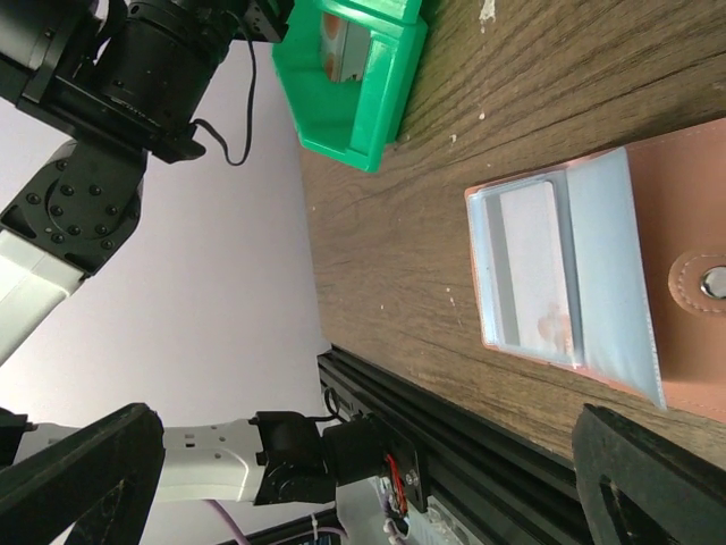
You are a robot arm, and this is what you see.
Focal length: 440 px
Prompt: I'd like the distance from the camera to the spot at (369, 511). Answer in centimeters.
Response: Maybe 60.7 cm.

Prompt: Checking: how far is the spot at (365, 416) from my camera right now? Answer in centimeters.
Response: Its depth is about 50.7 cm.

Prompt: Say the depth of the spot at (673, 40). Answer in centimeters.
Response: Estimated at 16.1 cm.

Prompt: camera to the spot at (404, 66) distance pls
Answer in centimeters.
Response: Approximately 30.2 cm.

